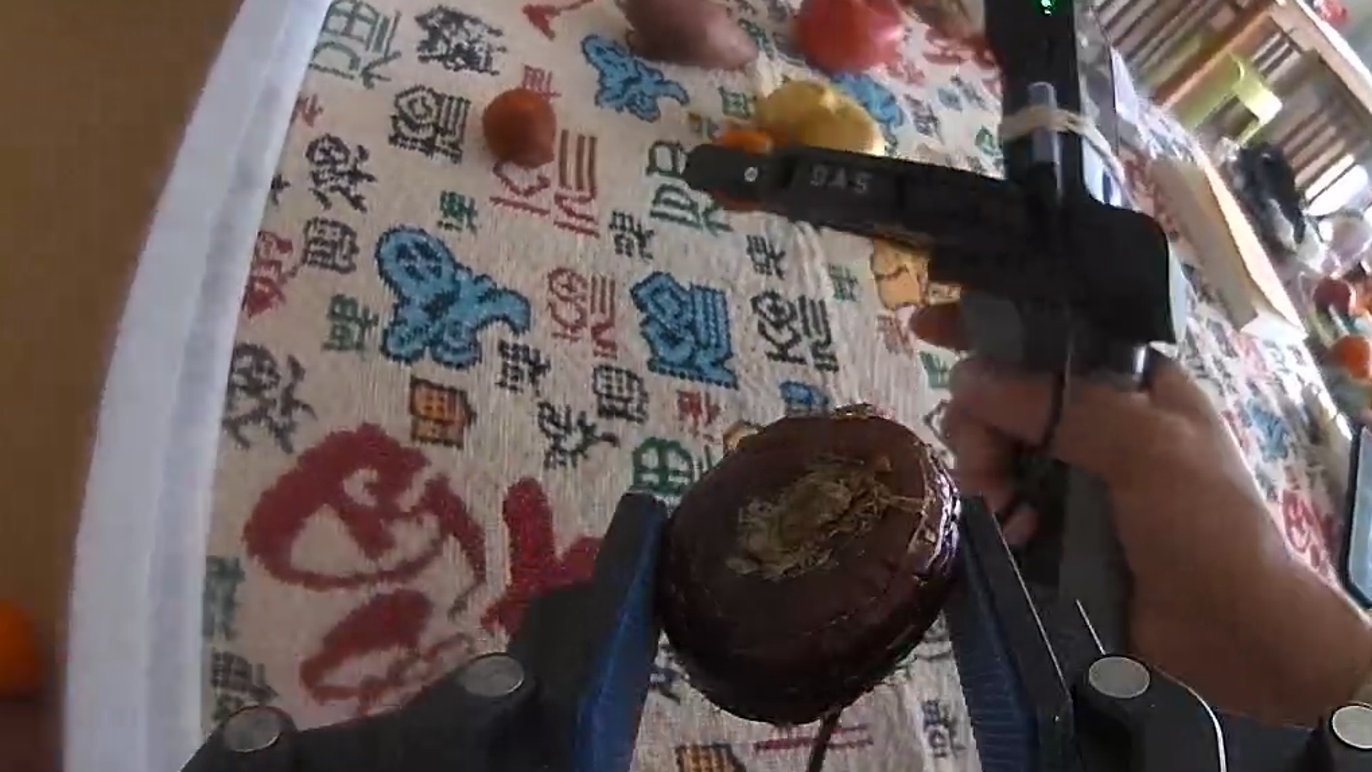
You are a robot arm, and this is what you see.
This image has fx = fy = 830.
(1) gripper aperture needed for the dark wrinkled fruit located at column 812, row 553? Reply in plain English.
Solution: The dark wrinkled fruit located at column 812, row 553: about 1.7 inches.
(2) please estimate depth for the dark wrinkled fruit located at column 812, row 553
Tell me briefly.
Solution: About 4.1 inches.
